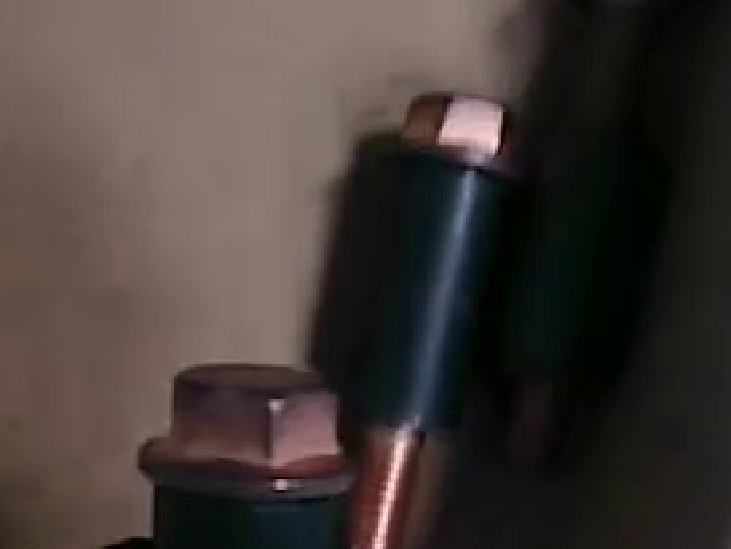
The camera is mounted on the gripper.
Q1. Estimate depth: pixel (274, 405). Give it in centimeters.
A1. 11 cm

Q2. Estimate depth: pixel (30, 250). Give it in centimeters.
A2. 19 cm

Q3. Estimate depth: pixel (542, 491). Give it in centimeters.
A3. 18 cm

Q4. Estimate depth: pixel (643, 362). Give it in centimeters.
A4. 16 cm

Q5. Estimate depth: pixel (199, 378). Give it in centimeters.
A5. 12 cm

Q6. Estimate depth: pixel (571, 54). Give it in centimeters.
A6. 19 cm

